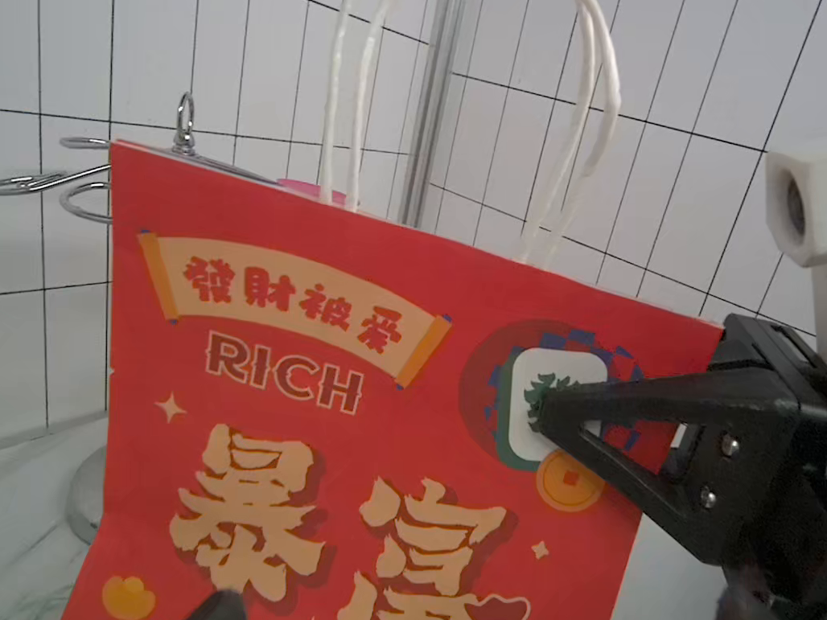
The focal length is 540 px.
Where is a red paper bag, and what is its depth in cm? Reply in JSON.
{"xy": [335, 473], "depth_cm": 21.5}
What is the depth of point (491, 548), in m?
0.217
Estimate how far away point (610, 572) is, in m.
0.215
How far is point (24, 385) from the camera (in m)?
0.543
